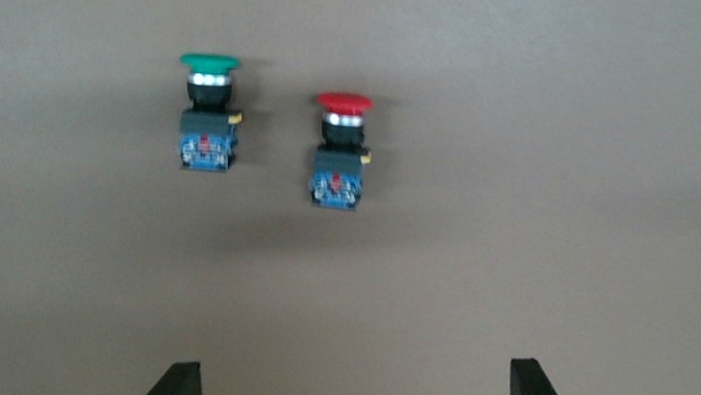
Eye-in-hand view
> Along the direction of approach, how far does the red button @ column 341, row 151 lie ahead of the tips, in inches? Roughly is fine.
Approximately 8 inches.
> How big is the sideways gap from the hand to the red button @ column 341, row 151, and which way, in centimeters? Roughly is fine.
Roughly 2 centimeters left for the red button @ column 341, row 151.
